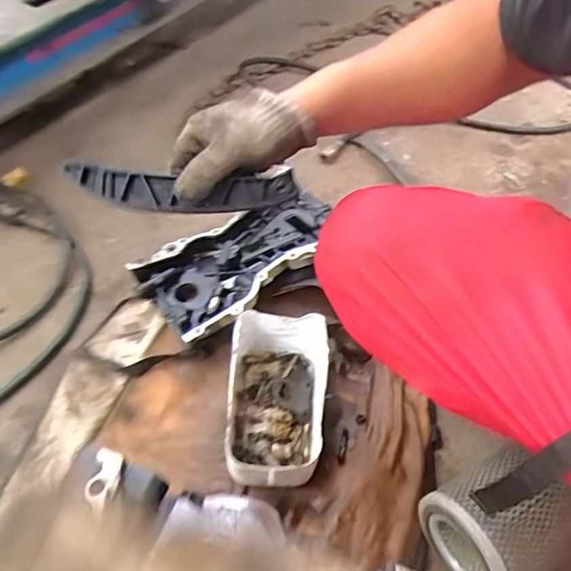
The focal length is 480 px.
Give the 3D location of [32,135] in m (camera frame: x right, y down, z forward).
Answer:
(-0.577, -0.340, 1.098)

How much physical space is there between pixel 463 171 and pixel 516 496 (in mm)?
844

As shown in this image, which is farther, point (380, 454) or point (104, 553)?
point (380, 454)

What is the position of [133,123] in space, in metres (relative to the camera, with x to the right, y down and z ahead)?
(-0.386, -0.410, 1.222)

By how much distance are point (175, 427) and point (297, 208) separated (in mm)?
429

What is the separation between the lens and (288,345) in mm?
727

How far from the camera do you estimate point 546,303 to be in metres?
0.385

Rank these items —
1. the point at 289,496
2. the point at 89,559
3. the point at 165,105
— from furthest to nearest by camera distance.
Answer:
the point at 165,105 → the point at 289,496 → the point at 89,559

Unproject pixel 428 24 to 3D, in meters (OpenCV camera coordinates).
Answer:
(0.127, -0.232, 0.428)

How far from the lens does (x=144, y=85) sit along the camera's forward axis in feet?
4.108

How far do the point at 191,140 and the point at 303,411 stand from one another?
402mm

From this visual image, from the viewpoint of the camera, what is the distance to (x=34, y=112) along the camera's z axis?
1067 mm

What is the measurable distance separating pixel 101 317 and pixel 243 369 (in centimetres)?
25.5

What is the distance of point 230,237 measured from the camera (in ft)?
2.729

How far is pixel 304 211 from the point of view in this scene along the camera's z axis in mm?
869

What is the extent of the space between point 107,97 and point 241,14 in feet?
2.030

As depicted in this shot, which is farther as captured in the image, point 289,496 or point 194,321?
point 194,321

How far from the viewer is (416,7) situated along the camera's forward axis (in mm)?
1523

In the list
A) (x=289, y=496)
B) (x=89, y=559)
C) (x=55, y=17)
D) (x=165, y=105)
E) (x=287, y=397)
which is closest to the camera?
(x=89, y=559)

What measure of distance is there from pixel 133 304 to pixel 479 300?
1.900ft

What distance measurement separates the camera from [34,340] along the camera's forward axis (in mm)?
776

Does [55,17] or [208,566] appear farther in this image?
[55,17]

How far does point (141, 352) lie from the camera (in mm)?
733
